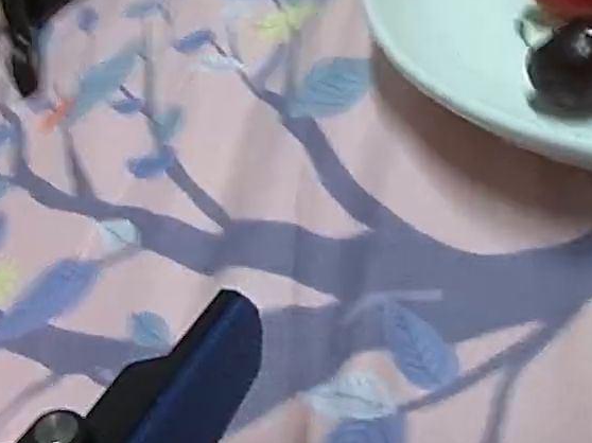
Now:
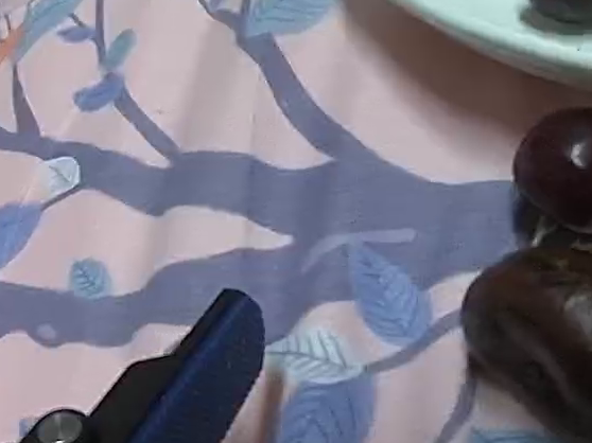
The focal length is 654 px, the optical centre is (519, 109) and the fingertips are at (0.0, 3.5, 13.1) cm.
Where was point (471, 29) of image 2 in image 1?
[483, 115]
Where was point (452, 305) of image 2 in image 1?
[478, 359]
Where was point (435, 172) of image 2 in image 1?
[459, 240]
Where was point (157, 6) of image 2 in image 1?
[202, 83]
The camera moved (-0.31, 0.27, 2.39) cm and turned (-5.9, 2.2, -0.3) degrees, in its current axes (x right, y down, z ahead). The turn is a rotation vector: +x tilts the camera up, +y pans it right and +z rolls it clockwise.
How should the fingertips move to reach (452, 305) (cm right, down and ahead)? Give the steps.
Same point in image 1: (478, 359)
Lens distortion: too large to triangulate
Depth by eye ≈ 13.8 cm
Right of the camera ≈ -1.5 cm
Down from the camera ≈ 4.3 cm
From the fingertips = (right, down, depth) − fingertips = (-1.5, 4.3, 13.8) − (0.0, 3.5, 13.1) = (-1.5, 0.8, 0.7) cm
Between the fingers? maybe
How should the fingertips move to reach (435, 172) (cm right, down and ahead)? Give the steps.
Same point in image 1: (459, 240)
Lens distortion: small
With the camera's turn undone = (459, 240) rotated by (5.9, -2.2, 0.3) degrees = (434, 171)
Disparity in x = 434 − 435 = -1 px, too small to triangulate
Depth by eye ≈ 16.3 cm
Right of the camera = (x − centre x) × depth ÷ focal length = (435 − 519) × 16.3 ÷ 654 = -2.1 cm
Down from the camera = (y − centre y) × depth ÷ focal length = (172 − 109) × 16.3 ÷ 654 = 1.6 cm
From the fingertips = (right, down, depth) − fingertips = (-2.1, 1.6, 16.3) − (0.0, 3.5, 13.1) = (-2.1, -1.9, 3.2) cm
Between the fingers? no
